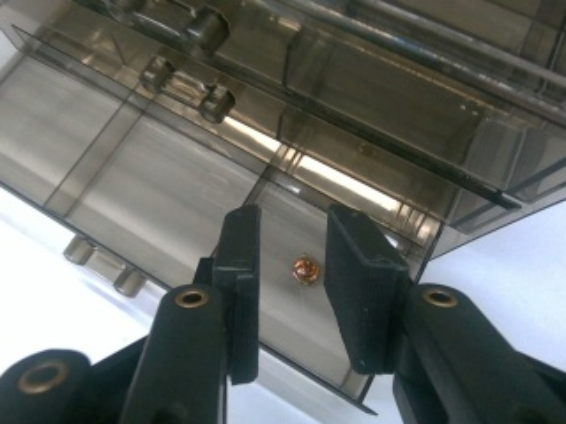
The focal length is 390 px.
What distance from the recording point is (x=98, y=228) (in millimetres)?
169

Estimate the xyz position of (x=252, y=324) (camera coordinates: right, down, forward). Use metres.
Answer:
(-0.006, 0.020, 0.068)

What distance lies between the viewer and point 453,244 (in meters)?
0.150

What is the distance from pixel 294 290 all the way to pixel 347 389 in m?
0.044

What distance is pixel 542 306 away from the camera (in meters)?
0.173

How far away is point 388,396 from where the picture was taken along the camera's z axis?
0.517 ft

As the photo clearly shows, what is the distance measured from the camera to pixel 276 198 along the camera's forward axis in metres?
0.179

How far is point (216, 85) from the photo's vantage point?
0.133m

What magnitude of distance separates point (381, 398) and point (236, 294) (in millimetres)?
118

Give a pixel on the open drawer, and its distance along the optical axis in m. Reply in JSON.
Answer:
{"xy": [99, 189], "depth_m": 0.174}

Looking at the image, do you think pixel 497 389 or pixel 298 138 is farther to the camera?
pixel 298 138

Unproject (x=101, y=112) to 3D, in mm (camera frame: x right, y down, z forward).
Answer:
(-90, -50, 185)

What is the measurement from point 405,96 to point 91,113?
0.152 metres

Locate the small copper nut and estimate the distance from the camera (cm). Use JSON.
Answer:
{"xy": [305, 269], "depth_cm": 16.6}

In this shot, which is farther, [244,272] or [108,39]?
[108,39]

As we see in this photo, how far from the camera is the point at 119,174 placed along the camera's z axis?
177 mm

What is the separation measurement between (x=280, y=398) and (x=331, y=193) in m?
0.091

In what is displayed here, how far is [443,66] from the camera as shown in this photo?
8.6 centimetres

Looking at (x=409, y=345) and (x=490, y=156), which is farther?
(x=490, y=156)
